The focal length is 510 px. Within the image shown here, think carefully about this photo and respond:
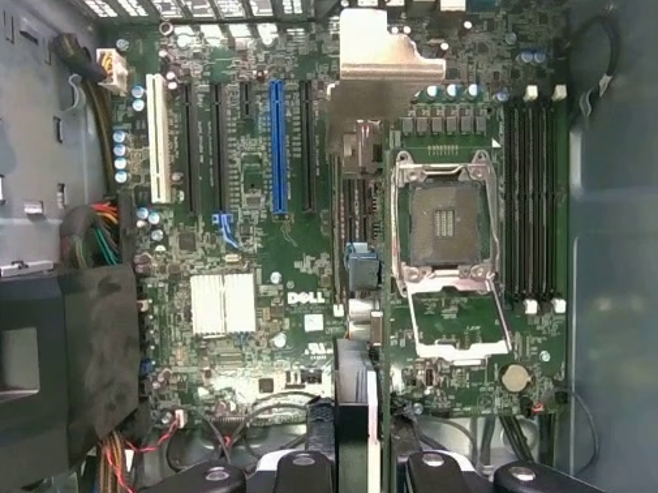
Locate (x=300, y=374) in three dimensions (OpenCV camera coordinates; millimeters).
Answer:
(-21, 93, 368)

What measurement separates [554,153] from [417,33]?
0.421ft

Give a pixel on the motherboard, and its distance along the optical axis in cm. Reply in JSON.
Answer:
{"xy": [245, 238], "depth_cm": 36.2}

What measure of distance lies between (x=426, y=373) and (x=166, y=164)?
0.230 m

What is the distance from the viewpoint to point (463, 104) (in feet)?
1.189

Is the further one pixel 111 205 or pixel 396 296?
pixel 396 296

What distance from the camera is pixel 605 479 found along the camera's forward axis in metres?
0.322

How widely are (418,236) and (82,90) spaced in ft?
0.782

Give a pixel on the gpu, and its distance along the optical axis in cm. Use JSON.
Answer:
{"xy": [360, 428], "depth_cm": 12.9}

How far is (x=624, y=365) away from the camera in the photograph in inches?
11.79

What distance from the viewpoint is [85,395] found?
0.880ft

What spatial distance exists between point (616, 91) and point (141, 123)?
308 millimetres

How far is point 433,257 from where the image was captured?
1.194 feet

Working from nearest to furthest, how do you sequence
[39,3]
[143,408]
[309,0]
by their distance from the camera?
1. [39,3]
2. [309,0]
3. [143,408]

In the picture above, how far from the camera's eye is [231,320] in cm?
36.0

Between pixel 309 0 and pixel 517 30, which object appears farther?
pixel 517 30

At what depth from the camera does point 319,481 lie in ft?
0.308

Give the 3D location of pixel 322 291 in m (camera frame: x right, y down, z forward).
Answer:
(-0.005, 0.032, 0.366)

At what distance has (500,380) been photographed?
36.6cm
